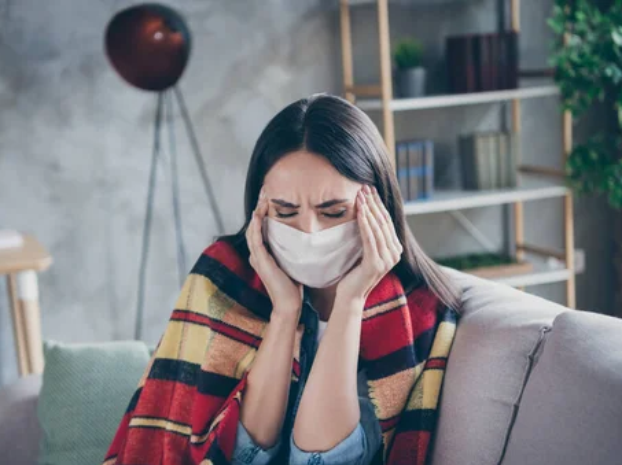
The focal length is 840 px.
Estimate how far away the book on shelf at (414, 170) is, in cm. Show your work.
Edge pixels: (414, 140), (416, 200)
True size ≈ 22.0 cm
Size in the image = √((416 - 414)² + (200 - 140)²) = 60 px
Depth = focal length × true size / size in the image = 840 × 22.0 / 60 = 308.0 cm
